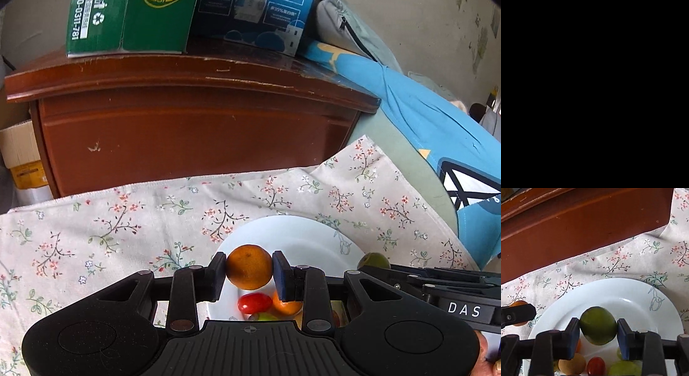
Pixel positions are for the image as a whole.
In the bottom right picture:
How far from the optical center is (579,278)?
12.73 inches

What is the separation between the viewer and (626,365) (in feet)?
0.577

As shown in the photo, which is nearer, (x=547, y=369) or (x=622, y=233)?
(x=547, y=369)

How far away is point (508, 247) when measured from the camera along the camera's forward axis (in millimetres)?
350

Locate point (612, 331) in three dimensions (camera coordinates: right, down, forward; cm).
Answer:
(1.3, 3.5, 13.5)

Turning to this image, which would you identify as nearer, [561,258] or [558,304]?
[558,304]

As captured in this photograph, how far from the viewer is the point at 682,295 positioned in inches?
9.24

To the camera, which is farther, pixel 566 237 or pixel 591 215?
pixel 566 237

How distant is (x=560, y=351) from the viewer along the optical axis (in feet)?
0.310

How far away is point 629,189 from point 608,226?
0.252ft

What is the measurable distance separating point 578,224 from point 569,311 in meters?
0.148

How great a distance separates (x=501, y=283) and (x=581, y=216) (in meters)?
0.248

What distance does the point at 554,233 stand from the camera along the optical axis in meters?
0.334

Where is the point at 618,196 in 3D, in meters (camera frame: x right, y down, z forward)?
(0.038, -0.136, 0.289)

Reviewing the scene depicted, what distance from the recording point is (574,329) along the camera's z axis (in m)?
0.121

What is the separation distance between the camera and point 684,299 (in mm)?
231

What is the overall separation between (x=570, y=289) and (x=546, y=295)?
5.0 cm
